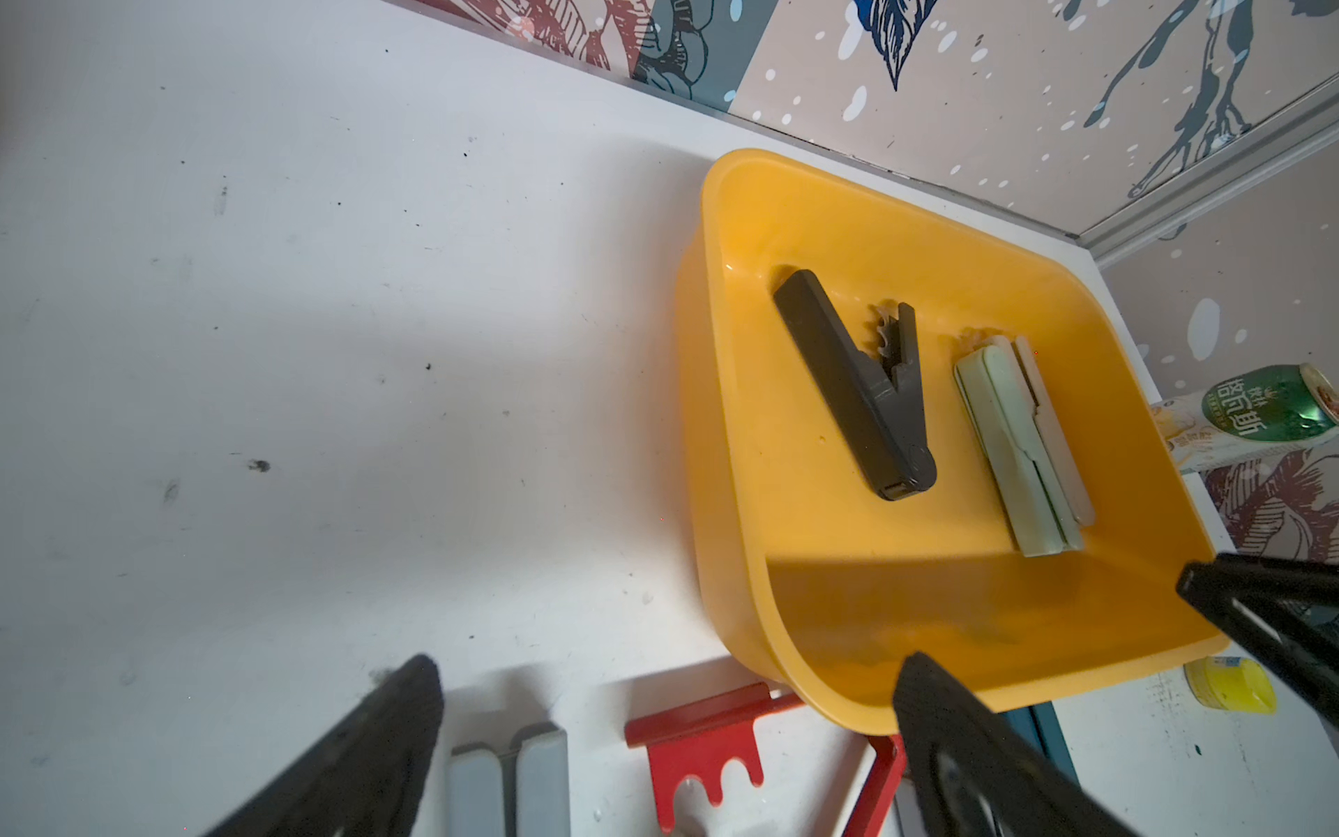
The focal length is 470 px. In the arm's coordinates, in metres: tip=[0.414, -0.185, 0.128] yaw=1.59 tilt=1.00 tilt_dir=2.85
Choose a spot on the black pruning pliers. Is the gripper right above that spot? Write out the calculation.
Black pruning pliers: pixel (872, 393)
Spot straight below the gripper: (546, 666)
Error right in the image ≈ 0.167 m
Error up in the image ≈ 0.131 m
Image right, in the arm's axes = (cos(yaw), sin(yaw)) = (cos(1.59), sin(1.59)) = (-0.019, 1.000)
Image up, in the arm's axes = (-sin(yaw), cos(yaw)) = (-1.000, -0.019)
Move = error right × image right + error up × image up = 0.167 × (-0.019, 1.000) + 0.131 × (-1.000, -0.019) = (-0.134, 0.165) m
New position = tip + move = (0.414, -0.185) + (-0.134, 0.165) = (0.280, -0.020) m
Length of the move = √((-0.134)² + 0.165²) = 0.213 m
Lined up (within 0.02 m)? 0.213 ≥ 0.02, so no
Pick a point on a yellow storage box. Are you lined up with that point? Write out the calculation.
Yellow storage box: pixel (844, 579)
Spot straight below the gripper: (546, 666)
Error right in the image ≈ 0.155 m
Error up in the image ≈ 0.037 m
Image right, in the arm's axes = (cos(yaw), sin(yaw)) = (cos(1.59), sin(1.59)) = (-0.019, 1.000)
Image up, in the arm's axes = (-sin(yaw), cos(yaw)) = (-1.000, -0.019)
Move = error right × image right + error up × image up = 0.155 × (-0.019, 1.000) + 0.037 × (-1.000, -0.019) = (-0.040, 0.154) m
New position = tip + move = (0.414, -0.185) + (-0.040, 0.154) = (0.374, -0.031) m
Length of the move = √((-0.040)² + 0.154²) = 0.159 m
Lined up (within 0.02 m)? 0.159 ≥ 0.02, so no
